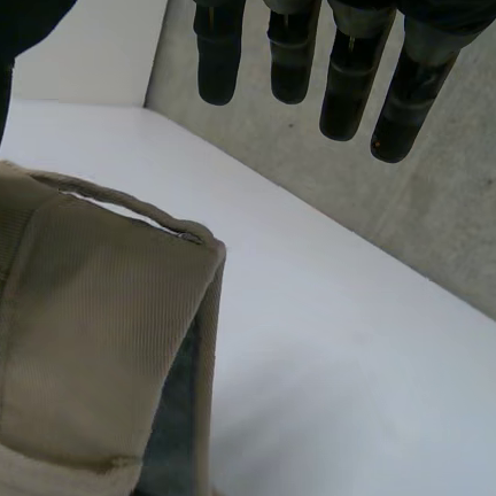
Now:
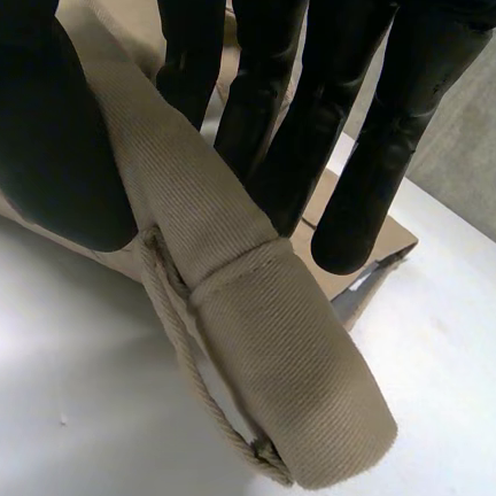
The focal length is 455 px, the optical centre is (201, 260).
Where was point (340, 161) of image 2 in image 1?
[303, 244]
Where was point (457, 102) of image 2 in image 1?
[404, 172]
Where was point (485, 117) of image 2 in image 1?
[431, 184]
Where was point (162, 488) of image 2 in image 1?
out of view
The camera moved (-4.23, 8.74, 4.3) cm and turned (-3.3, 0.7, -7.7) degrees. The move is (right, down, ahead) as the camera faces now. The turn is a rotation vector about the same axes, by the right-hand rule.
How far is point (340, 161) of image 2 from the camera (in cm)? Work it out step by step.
Same point in image 1: (303, 244)
Lens distortion: small
With the camera's turn undone = (303, 244) rotated by (3.3, -0.7, 7.7) degrees = (300, 231)
Disparity in y = 231 − 161 = 70 px
Pixels from centre = 231 − 260 = -29 px
Depth = (focal length × move down − pixels from centre × move ahead) / disparity = (455 × 8.74 − (-29) × 4.3) / 70 = (3976.7 − (-124.7)) / 70 = 4101.4 / 70 = 58.6 cm
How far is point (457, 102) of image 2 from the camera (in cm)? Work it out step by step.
Same point in image 1: (404, 172)
Lens distortion: small
With the camera's turn undone = (404, 172) rotated by (3.3, -0.7, 7.7) degrees = (411, 173)
Disparity in y = 173 − 102 = 71 px
Pixels from centre = 173 − 260 = -87 px
Depth = (focal length × move down − pixels from centre × move ahead) / disparity = (455 × 8.74 − (-87) × 4.3) / 71 = (3976.7 − (-374.1)) / 71 = 4350.8 / 71 = 61.3 cm
